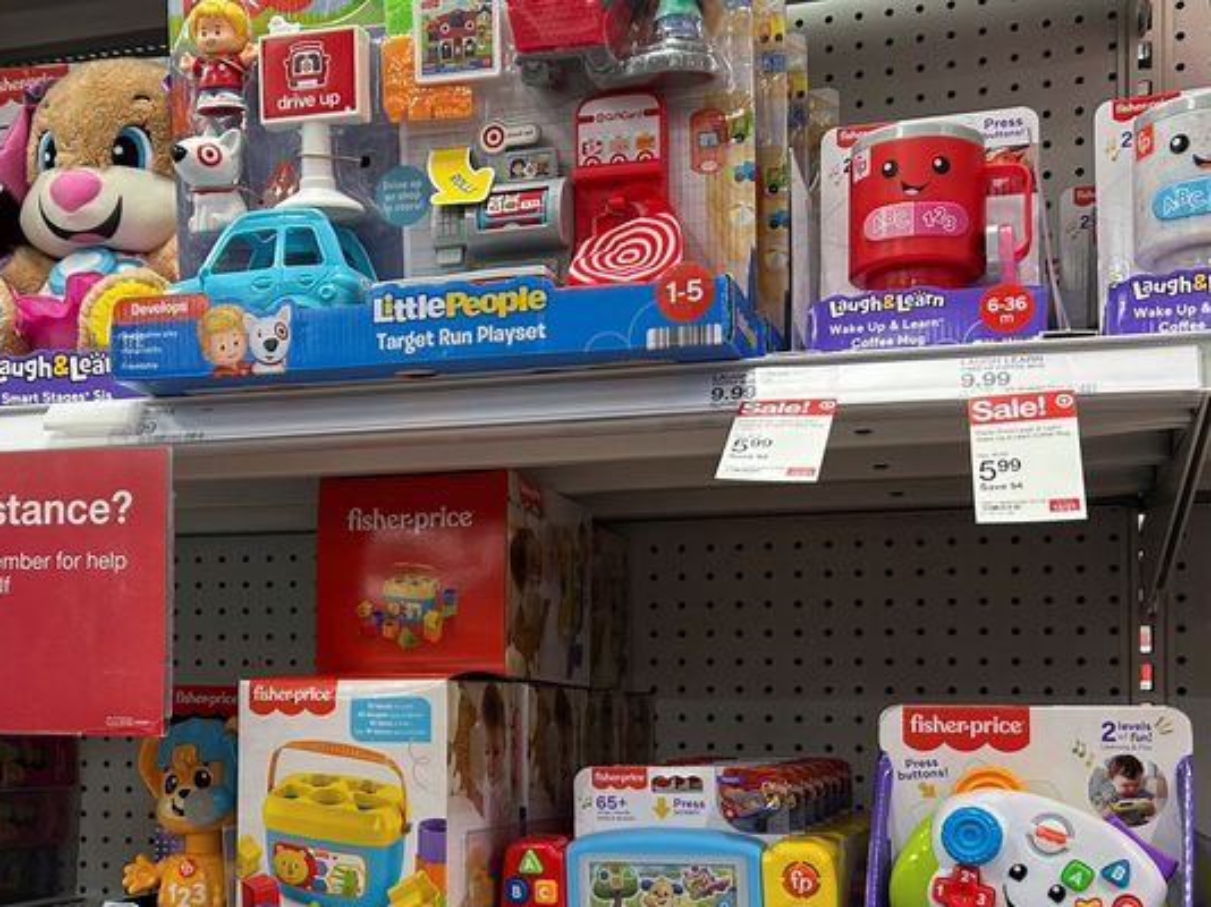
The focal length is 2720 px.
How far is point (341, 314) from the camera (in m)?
1.751
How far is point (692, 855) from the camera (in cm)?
174.9
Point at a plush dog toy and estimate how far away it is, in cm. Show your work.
Pixel: (78, 214)
Edge pixels: (17, 352), (146, 62)
Apparent span = √((146 - 17)² + (352 - 62)²) = 317 px
Physical span ≈ 24.0 cm
Distance from the camera = focal length · physical span / apparent span = 2720 · 24.0 / 317 = 205.9 cm
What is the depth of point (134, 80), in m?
2.073
